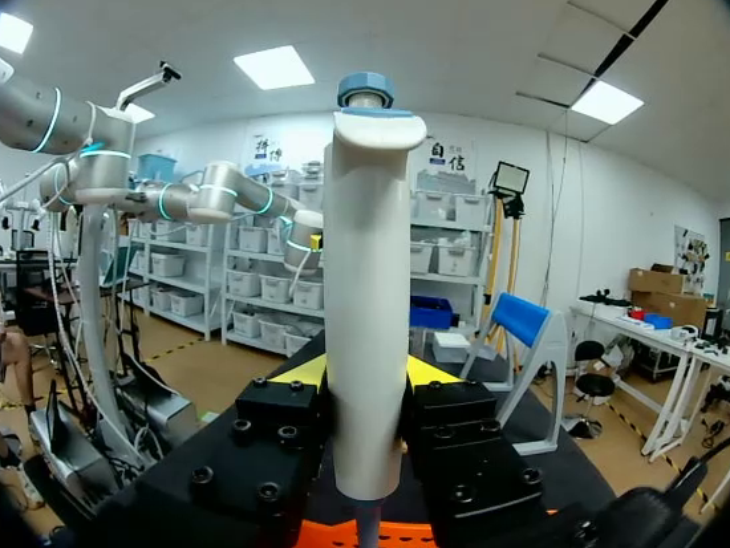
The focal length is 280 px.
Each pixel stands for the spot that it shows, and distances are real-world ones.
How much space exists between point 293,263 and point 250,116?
10.371 feet

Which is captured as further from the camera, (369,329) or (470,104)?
(470,104)

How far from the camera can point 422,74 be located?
75.22 inches

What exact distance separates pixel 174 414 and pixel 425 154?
287.8 centimetres

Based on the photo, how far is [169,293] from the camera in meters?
2.749

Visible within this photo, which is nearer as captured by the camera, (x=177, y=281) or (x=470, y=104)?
(x=470, y=104)

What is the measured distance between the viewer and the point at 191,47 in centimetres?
138.5

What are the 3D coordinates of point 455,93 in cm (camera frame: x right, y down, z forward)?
(84.8, -166.3, 210.9)

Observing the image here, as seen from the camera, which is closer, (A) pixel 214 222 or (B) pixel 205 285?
(A) pixel 214 222

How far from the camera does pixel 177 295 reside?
2.749 metres

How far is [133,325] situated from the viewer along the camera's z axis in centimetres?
132.3

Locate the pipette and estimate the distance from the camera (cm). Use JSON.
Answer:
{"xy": [369, 331], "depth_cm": 7.4}

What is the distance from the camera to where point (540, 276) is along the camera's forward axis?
2.461 metres

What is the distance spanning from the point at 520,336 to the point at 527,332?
0.021m

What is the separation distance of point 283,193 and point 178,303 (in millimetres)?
1816

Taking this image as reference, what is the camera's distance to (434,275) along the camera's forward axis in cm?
210.6

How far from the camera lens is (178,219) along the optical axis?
2.447ft

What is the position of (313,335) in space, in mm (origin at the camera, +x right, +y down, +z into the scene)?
(-451, 542, 2415)
